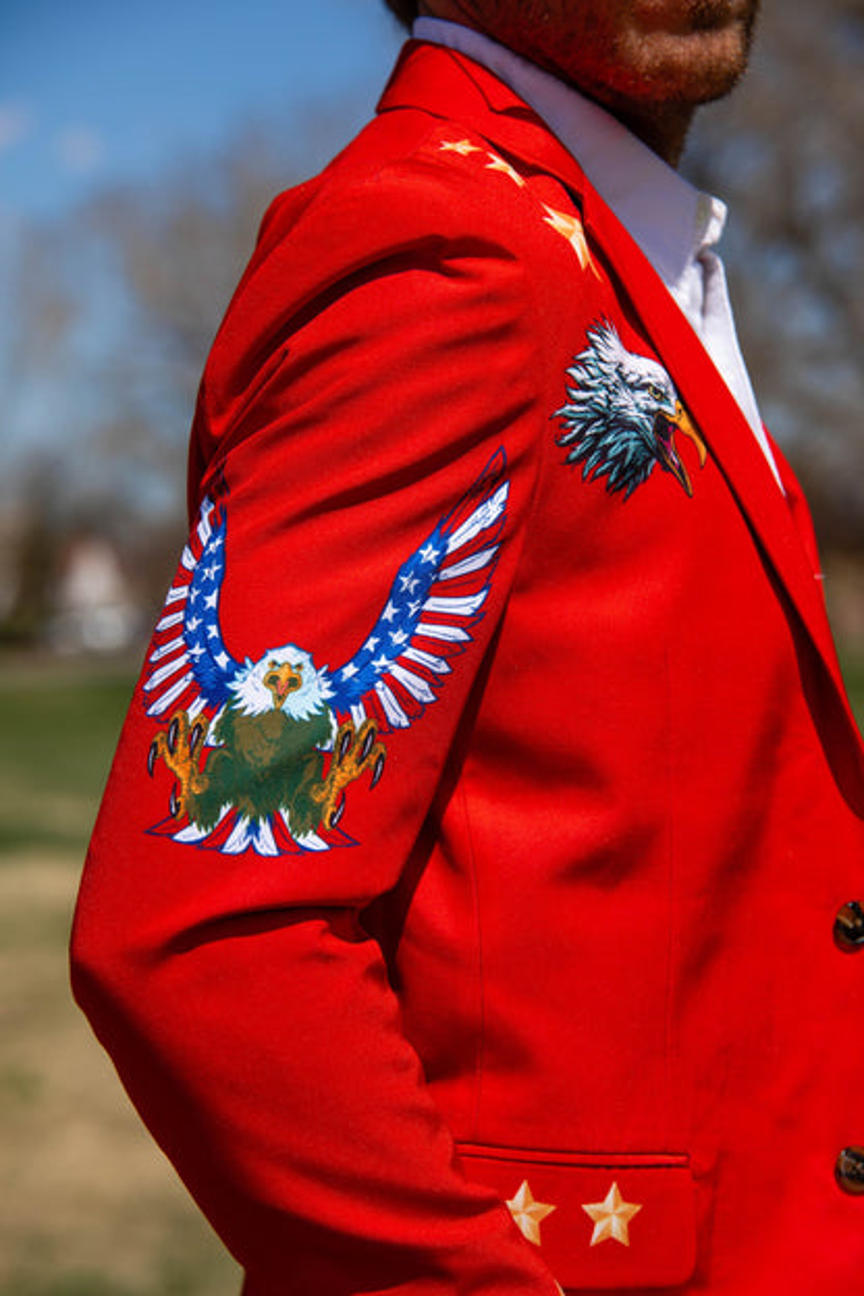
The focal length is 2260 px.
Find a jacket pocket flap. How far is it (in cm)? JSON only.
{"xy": [599, 1213], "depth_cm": 100.1}
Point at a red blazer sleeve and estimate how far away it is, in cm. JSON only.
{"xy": [231, 788], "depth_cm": 95.4}
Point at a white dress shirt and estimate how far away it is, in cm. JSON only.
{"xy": [630, 198], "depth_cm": 116.7}
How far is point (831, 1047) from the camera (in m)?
1.069
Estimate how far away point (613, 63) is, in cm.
111.9
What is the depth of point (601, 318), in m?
1.029
